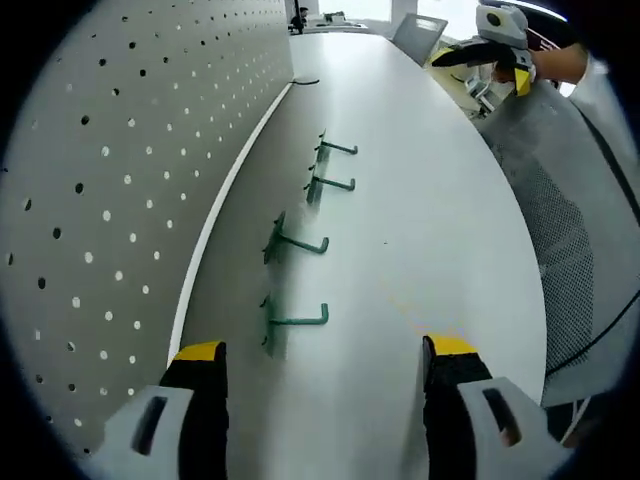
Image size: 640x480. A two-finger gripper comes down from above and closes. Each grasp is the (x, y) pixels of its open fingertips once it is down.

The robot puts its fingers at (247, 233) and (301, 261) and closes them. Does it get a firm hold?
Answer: Yes

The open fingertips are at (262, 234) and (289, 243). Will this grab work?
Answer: Yes

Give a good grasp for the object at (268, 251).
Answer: [[260, 233], [291, 243]]

